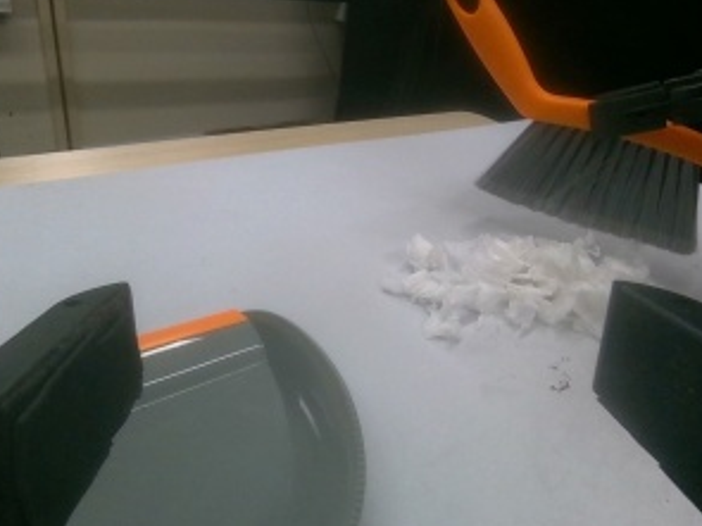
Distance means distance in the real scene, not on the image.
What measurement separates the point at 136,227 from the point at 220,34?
1399mm

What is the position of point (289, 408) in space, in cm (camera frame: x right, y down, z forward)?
(-2.6, 6.1, 21.4)

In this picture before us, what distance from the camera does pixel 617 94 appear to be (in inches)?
12.89

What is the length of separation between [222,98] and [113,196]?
139.6 cm

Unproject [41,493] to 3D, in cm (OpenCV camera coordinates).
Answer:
(-3.9, 2.9, 6.2)

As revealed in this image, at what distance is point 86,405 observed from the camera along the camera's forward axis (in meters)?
0.073

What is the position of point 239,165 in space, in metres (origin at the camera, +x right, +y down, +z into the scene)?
(-0.092, -0.080, 0.420)

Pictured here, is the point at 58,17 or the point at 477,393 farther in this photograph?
the point at 58,17

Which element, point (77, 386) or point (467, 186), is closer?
point (77, 386)

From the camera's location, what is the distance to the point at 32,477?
0.060m

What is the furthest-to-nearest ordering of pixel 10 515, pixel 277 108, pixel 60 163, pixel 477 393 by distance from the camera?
pixel 277 108 > pixel 60 163 > pixel 477 393 > pixel 10 515

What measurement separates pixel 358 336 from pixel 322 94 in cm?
174.3

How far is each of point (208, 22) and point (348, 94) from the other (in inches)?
18.76

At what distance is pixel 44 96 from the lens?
4.146ft

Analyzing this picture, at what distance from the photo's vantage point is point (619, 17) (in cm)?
102.8

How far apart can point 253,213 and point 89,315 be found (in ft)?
0.930

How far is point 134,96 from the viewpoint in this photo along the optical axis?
144.1 cm

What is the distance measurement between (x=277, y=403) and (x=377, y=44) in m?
1.517

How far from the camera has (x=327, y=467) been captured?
195mm

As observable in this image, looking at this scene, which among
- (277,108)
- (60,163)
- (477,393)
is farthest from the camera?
(277,108)

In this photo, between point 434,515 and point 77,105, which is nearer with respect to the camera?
point 434,515

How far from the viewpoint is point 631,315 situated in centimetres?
8.8

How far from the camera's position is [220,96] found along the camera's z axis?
162.1 centimetres
